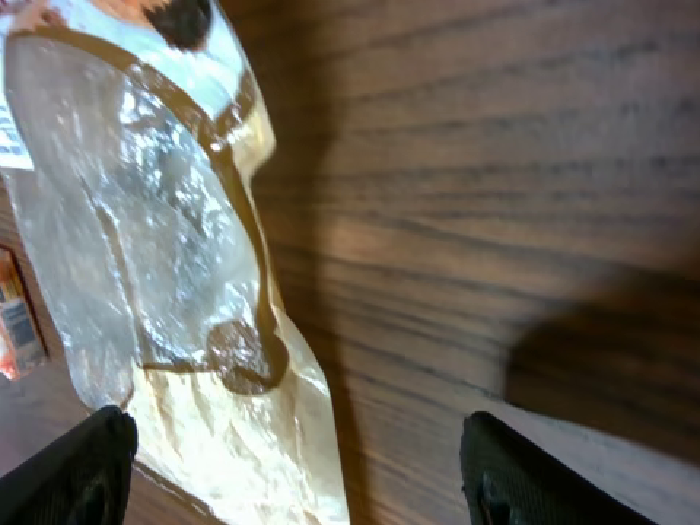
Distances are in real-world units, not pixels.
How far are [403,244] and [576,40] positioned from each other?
0.048m

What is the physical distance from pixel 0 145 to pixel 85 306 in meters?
0.052

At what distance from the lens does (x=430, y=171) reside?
0.095 m

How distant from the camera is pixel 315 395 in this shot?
0.408ft

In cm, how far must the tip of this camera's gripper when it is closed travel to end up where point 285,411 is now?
2.9

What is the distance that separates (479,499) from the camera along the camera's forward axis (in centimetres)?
8.9

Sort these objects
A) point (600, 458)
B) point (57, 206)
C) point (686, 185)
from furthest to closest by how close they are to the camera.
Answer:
point (57, 206) > point (600, 458) > point (686, 185)

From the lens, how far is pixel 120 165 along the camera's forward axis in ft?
0.335

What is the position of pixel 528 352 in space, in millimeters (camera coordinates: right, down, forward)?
(35, 18, 98)

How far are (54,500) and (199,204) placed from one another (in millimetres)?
59

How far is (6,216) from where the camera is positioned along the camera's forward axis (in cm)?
23.3

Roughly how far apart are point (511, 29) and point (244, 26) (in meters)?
0.060

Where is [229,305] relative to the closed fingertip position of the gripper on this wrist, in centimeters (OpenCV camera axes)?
(-2.0, -2.4, 1.6)

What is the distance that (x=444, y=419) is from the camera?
4.55 inches

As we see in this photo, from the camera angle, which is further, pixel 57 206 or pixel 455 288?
pixel 57 206

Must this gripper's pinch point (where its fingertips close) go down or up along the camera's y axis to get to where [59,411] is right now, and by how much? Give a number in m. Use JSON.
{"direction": "down", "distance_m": 0.067}

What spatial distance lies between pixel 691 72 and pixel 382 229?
5.8 cm

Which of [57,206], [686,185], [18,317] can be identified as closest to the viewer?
[686,185]

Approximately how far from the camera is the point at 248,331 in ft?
0.371

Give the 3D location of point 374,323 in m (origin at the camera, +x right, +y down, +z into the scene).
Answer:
(0.006, 0.015, 0.117)

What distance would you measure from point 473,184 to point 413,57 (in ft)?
0.086

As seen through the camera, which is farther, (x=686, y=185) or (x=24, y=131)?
(x=24, y=131)

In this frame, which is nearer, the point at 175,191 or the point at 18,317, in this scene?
the point at 175,191

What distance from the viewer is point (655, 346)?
85 mm

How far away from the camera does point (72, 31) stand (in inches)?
3.73

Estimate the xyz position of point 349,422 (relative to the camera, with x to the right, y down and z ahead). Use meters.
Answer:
(0.000, 0.045, 0.135)

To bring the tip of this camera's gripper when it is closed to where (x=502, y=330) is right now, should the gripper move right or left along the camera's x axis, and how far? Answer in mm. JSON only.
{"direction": "right", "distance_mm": 39}
